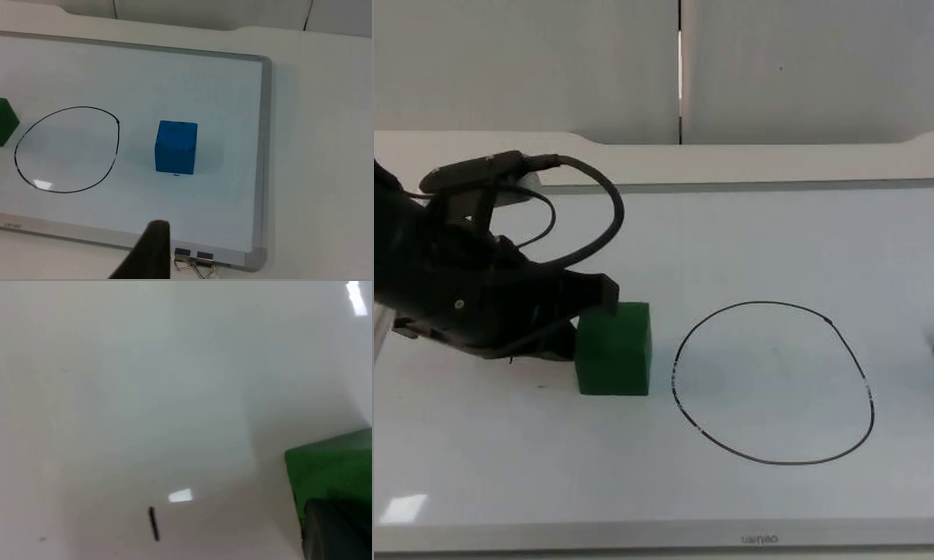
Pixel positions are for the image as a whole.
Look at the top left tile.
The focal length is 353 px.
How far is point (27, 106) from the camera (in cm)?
55.5
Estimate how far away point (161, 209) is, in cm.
43.4
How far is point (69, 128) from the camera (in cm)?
52.3
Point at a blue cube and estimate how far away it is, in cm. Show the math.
Location: (175, 145)
Edges: (173, 172), (177, 121)
Span in the image = √((177 − 173)² + (172 − 121)²) = 51 px
Real span ≈ 6.8 cm
Depth = focal length × real span / span in the image = 353 × 6.8 / 51 = 47.1 cm
